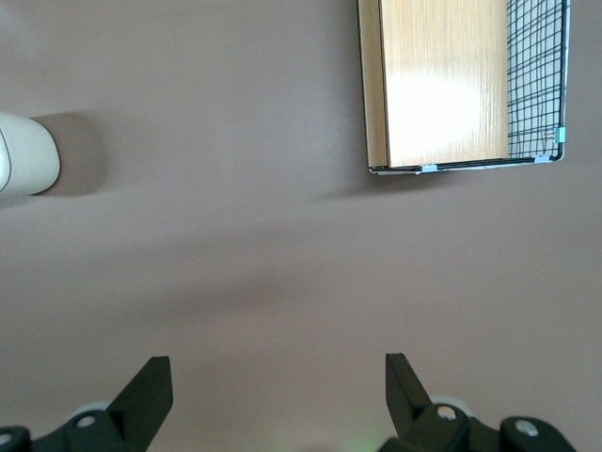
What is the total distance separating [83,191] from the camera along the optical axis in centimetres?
62.7

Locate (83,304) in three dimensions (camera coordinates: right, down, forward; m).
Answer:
(-0.407, 0.143, 0.658)

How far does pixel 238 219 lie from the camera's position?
2.094 ft

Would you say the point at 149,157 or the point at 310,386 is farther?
the point at 310,386

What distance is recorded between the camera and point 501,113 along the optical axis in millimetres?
470

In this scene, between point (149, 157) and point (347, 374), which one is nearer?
point (149, 157)

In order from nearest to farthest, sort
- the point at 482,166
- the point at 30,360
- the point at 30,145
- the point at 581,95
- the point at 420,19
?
the point at 482,166 → the point at 420,19 → the point at 30,145 → the point at 581,95 → the point at 30,360

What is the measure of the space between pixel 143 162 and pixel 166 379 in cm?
55.6

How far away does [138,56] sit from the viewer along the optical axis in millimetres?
595

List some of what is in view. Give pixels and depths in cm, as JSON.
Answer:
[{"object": "trash can", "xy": [27, 155], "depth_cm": 53.2}, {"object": "crate", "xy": [461, 85], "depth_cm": 46.4}]

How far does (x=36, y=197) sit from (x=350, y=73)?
58.3 cm

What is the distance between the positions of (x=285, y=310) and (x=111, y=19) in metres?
0.57

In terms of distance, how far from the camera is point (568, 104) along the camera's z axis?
0.61 m

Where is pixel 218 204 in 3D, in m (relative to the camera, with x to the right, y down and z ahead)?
(-0.151, -0.038, 0.634)

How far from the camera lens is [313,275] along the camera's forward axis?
656 mm

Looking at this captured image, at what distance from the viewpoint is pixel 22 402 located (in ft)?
2.25

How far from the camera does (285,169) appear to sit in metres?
0.63

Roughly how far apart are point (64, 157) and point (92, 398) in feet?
1.49
